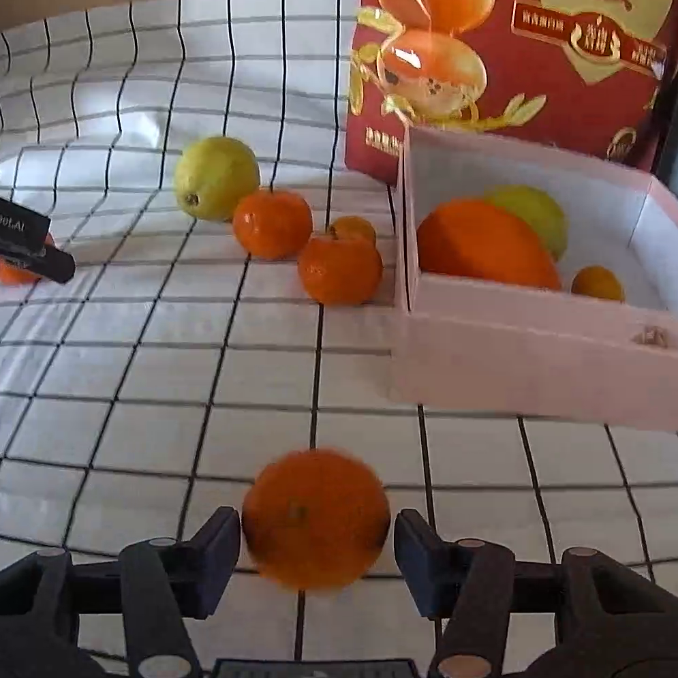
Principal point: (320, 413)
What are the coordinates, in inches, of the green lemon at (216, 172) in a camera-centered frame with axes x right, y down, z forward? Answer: (-2.5, -5.7, 11.7)
